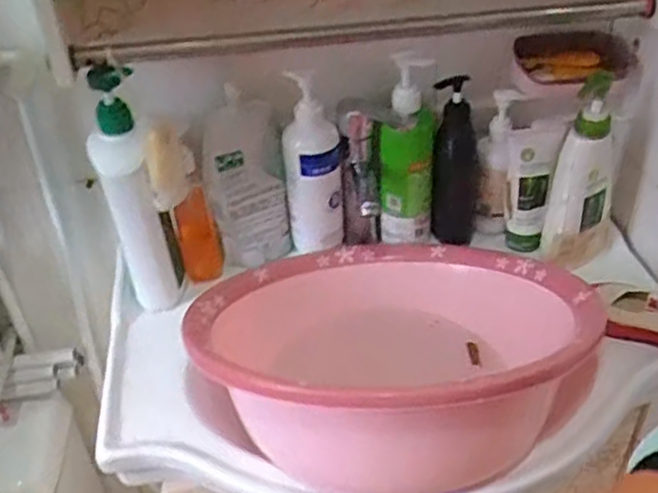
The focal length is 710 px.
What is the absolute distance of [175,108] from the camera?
0.783 metres

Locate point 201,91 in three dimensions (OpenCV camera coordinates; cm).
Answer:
(-14.1, -17.1, 78.1)

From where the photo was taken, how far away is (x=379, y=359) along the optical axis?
836 millimetres

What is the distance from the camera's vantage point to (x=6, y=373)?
0.970 meters

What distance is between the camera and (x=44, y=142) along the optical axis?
0.829 metres

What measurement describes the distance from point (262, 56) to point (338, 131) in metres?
0.124

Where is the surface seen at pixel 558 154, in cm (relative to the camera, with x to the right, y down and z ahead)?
(26.2, -10.5, 80.5)

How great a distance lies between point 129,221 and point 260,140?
17.9 centimetres

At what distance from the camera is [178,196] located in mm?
759

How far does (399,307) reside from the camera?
85.6cm

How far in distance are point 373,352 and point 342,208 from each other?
0.588 ft

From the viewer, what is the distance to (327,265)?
874 mm

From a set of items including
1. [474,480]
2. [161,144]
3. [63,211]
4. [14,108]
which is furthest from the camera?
[63,211]

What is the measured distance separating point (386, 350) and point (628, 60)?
0.440 m

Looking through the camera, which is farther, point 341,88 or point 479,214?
point 479,214

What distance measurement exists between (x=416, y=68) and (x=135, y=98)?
12.10 inches

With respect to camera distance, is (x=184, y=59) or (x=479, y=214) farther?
(x=479, y=214)

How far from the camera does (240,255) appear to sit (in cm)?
89.3

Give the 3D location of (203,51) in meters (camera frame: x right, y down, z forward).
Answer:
(-0.133, -0.206, 0.748)

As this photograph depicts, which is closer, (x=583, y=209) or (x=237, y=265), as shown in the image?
(x=583, y=209)

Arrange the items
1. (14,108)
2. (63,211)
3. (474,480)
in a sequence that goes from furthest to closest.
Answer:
(63,211) > (14,108) > (474,480)

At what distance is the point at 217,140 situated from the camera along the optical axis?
0.818 metres

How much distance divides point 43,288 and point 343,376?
0.439 metres
